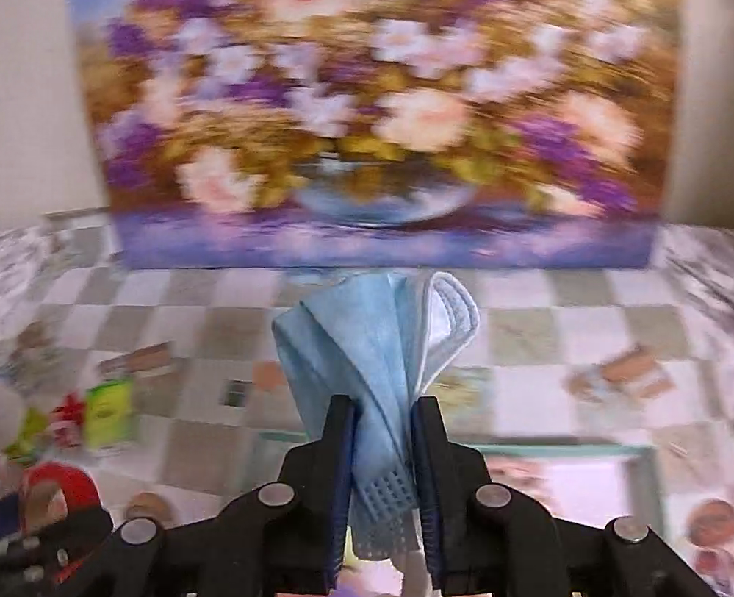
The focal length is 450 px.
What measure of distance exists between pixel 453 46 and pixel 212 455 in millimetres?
388

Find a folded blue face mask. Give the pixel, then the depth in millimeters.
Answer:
(370, 353), 139 millimeters

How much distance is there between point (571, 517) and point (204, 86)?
1.542ft

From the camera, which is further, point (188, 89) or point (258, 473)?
point (188, 89)

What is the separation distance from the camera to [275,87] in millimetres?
362

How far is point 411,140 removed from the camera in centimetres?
37.6

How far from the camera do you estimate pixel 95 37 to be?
34.1 cm

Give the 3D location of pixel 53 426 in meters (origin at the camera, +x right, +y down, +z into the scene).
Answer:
(-0.287, 0.118, 0.329)

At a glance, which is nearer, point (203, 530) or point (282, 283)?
point (203, 530)

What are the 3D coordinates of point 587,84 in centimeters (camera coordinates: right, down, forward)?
(18.9, -18.4, 32.4)

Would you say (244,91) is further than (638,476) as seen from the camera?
Yes

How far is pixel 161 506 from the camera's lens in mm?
308

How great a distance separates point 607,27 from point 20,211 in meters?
0.848

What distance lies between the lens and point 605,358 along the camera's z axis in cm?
35.0

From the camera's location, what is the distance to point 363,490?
0.385 feet

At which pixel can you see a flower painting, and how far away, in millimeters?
(370,66), 345 millimeters

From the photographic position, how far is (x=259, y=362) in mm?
391

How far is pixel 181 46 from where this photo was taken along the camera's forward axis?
346 millimetres

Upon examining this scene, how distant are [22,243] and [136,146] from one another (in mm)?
371
